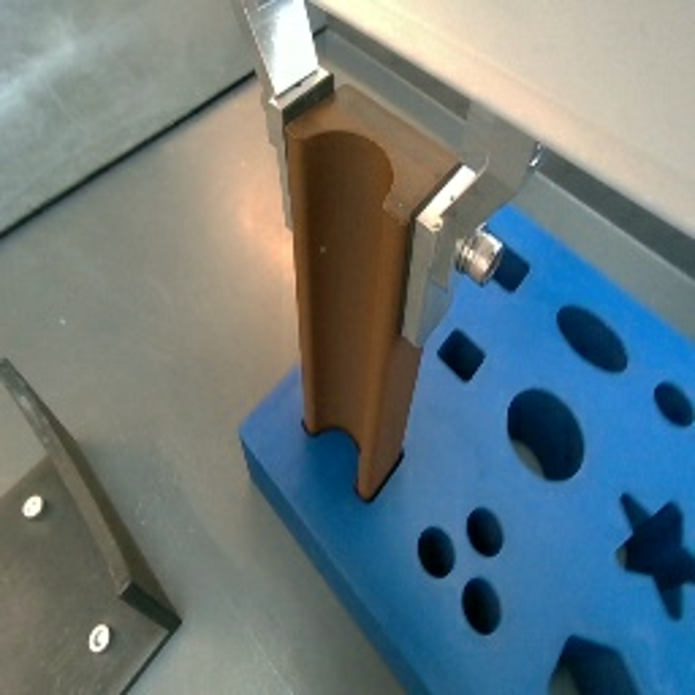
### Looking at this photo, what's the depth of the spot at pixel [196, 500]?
26.2 centimetres

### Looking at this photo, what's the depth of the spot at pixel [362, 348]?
16.6 centimetres

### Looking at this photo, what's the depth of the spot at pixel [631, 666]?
18.6 centimetres

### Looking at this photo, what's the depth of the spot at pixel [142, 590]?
18.6 centimetres

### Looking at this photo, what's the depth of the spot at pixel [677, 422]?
25.4 centimetres

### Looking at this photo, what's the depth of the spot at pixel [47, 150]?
36.3 centimetres

